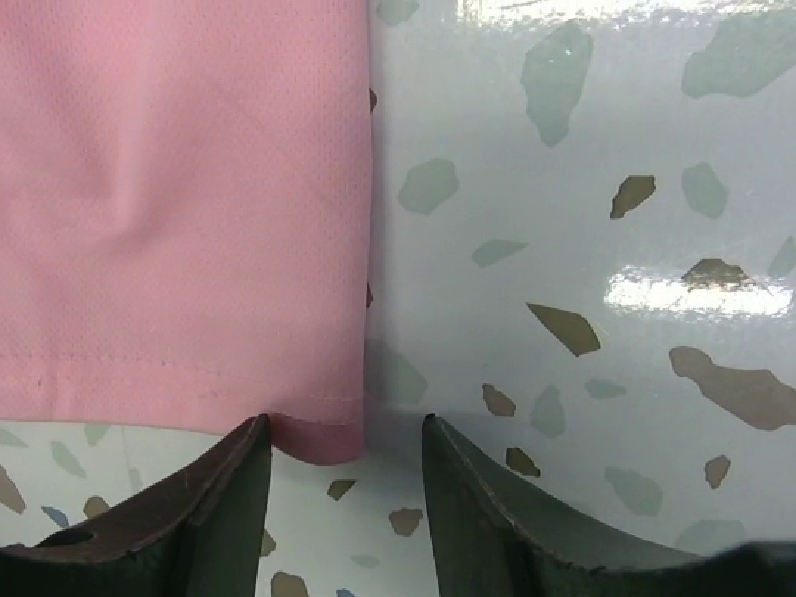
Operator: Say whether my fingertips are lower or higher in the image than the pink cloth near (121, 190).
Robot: In the image, the fingertips appear lower than the pink cloth near (121, 190).
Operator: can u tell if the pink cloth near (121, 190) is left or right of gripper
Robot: Should be left.
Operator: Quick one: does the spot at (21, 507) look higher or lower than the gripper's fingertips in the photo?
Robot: The spot at (21, 507) is lower in the photo.
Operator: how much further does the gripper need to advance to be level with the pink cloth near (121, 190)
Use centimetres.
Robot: Approx. 4.3 cm.
